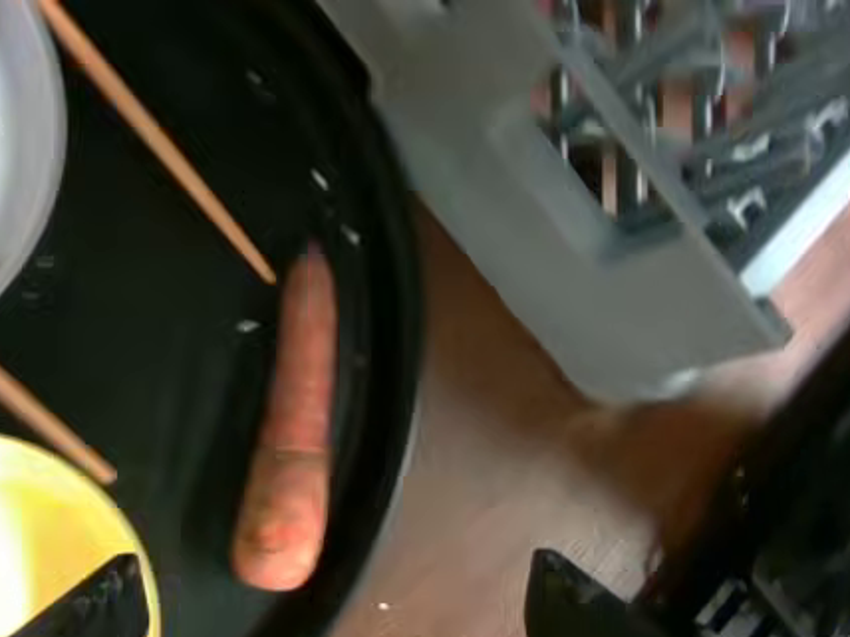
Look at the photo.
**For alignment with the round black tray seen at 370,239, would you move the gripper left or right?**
right

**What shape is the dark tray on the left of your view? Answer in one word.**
Round

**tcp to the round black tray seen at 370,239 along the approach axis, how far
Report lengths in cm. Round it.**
~18cm

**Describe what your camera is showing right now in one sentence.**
A blurry close view shows a carrot, two thin wooden sticks and parts of a white and a yellow round item on a round black tray, beside a grey rack-like object on a brown surface.

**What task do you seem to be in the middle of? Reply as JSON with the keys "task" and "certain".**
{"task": "possibly picking up or moving items on or near the tray", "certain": false}

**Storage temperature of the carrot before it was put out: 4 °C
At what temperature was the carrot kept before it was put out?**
The carrot was kept at 4 °C.

